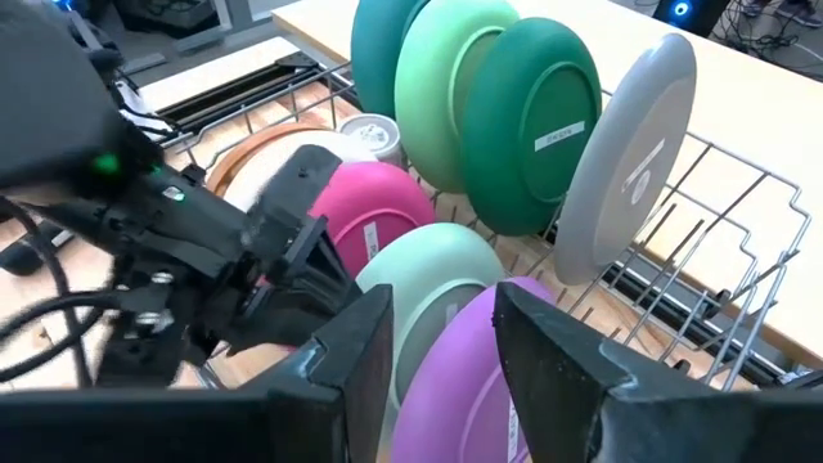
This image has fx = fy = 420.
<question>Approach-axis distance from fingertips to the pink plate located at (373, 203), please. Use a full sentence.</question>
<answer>Moving straight along its axis, the tool tip reaches the level of the pink plate located at (373, 203) after 232 millimeters.</answer>
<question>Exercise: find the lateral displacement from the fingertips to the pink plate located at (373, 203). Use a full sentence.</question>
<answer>The left/right gap between the gripper fingers and the pink plate located at (373, 203) measures 43 millimeters left.</answer>
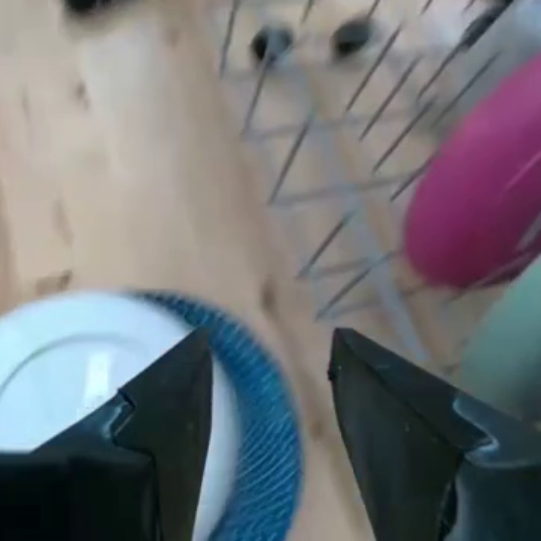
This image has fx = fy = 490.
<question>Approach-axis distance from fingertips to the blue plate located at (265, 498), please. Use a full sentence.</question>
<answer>Moving straight along its axis, the tool tip reaches the level of the blue plate after 151 millimeters.</answer>
